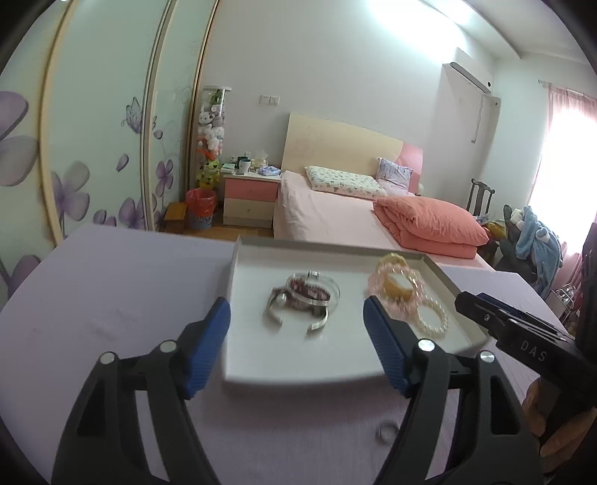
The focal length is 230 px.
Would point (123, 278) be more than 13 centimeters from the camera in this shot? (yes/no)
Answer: yes
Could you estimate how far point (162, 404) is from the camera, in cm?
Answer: 4.4 centimeters
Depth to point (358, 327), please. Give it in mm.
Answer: 244 millimeters
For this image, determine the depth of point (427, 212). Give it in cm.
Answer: 115.0 centimeters
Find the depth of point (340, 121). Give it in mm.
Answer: 1941 millimeters
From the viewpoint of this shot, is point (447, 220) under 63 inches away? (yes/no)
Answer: yes
